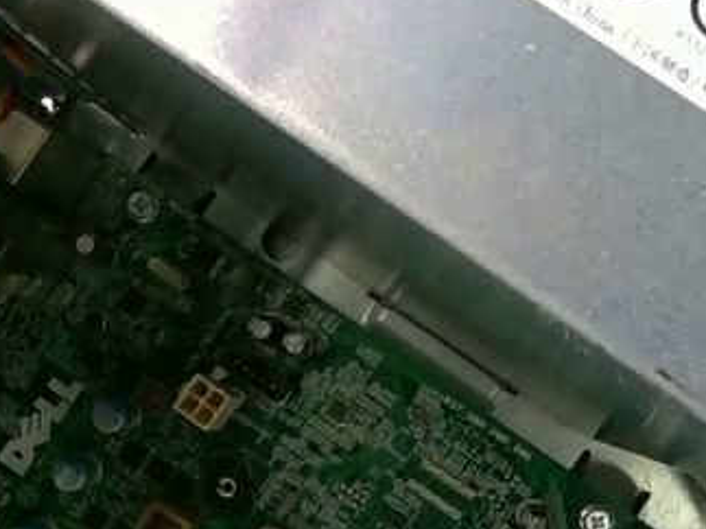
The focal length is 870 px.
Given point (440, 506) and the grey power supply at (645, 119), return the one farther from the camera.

point (440, 506)

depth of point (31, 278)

around 21.8 cm

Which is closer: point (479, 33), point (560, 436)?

point (479, 33)

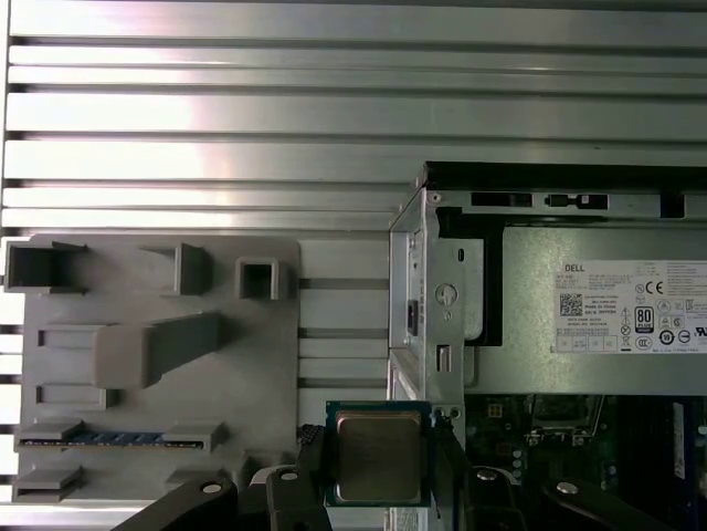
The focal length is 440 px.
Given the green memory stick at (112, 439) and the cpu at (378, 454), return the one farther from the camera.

the green memory stick

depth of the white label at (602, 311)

around 19.8 cm

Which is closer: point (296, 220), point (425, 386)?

point (425, 386)

